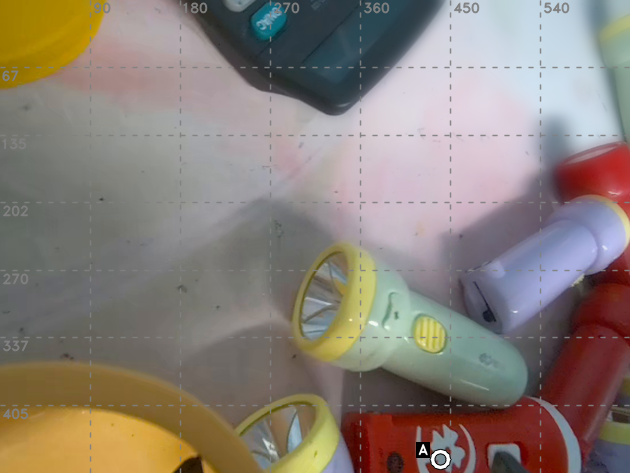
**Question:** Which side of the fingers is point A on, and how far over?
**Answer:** 1.6 inches right.

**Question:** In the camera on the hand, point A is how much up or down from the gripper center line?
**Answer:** 2.7 inches down.

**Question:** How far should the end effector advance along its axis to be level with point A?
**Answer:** 1.9 inches.

